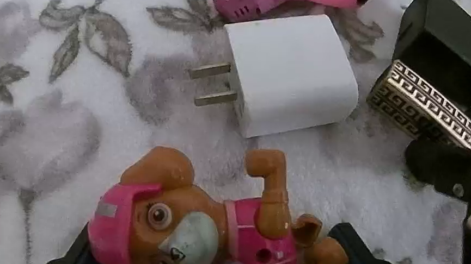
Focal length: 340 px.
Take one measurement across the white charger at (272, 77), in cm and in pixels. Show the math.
True size ≈ 4.2 cm
Edges: (263, 20), (282, 131)
Size in pixels = √((282 - 263)² + (131 - 20)²) = 113 px
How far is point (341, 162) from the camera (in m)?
0.128
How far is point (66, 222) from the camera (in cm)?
11.8
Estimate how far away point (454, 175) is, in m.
0.092
